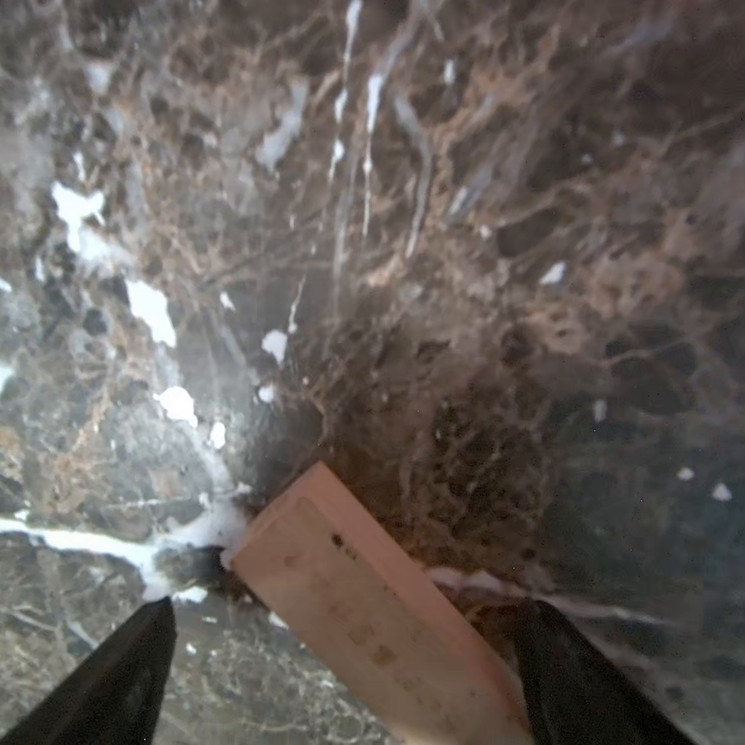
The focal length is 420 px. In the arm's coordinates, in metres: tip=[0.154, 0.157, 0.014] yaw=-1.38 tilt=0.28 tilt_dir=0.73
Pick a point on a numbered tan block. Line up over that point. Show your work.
Numbered tan block: at (370, 599)
Where the gripper would land: (343, 621)
Offset right in the image ~ 0.007 m
Offset up in the image ~ 0.011 m
Image right, in the arm's axes = (cos(yaw), sin(yaw)) = (cos(-1.38), sin(-1.38)) = (0.190, -0.982)
Image up, in the arm's axes = (-sin(yaw), cos(yaw)) = (0.982, 0.190)
Move = offset right * image right + offset up * image up = 0.007 * (0.190, -0.982) + 0.011 * (0.982, 0.190) = (0.012, -0.005) m
Target = tip + move = (0.154, 0.157) + (0.012, -0.005) = (0.166, 0.152) m
Distance to move = sqrt(0.012**2 + (-0.005)**2) = 0.013 m
Lined up already (within 0.02 m)? 0.013 < 0.02, so yes
